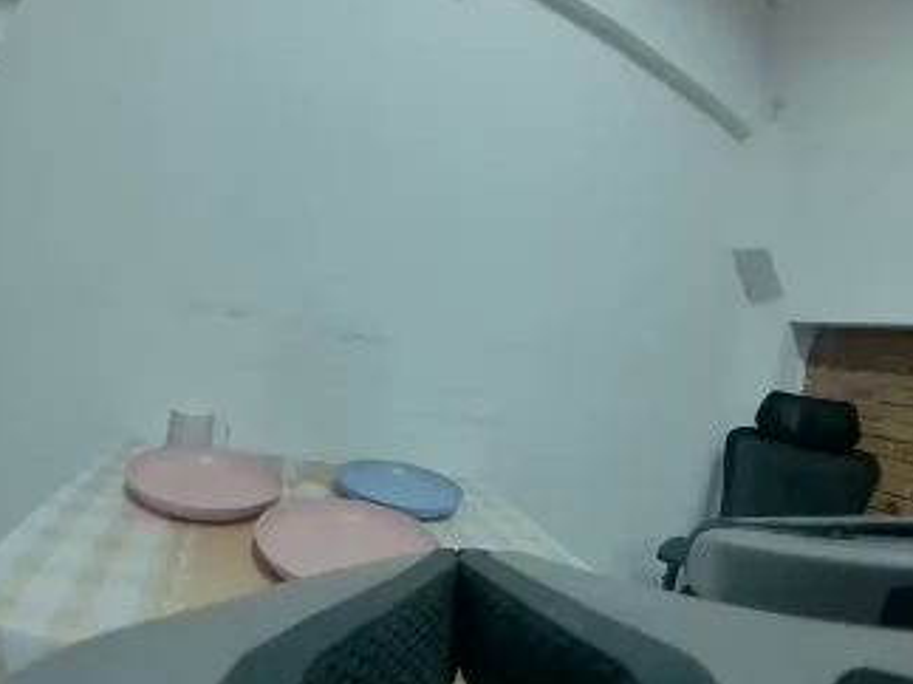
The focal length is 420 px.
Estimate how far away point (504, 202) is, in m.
1.036
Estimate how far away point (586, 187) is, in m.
1.127
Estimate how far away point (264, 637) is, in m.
0.061
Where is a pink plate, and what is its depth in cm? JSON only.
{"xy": [207, 487], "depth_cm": 62.3}
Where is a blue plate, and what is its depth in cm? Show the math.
Pixel: (416, 490)
Edges: (341, 469), (460, 505)
Apparent size = √((460 - 341)² + (505 - 469)²) = 124 px
Actual size ≈ 24.6 cm
Distance from the camera = focal length · actual size / apparent size = 420 · 24.6 / 124 = 83.3 cm
